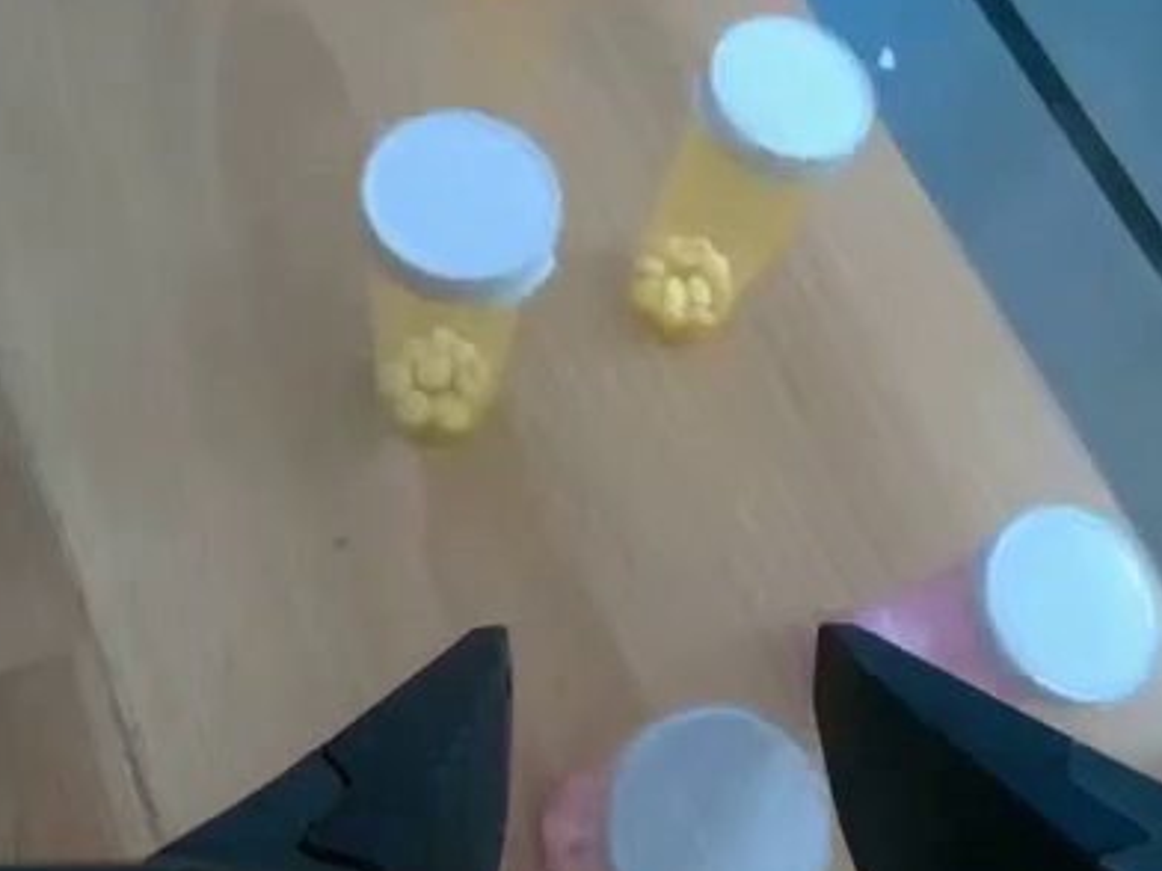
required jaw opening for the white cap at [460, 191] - 3 cm
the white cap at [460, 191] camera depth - 13 cm
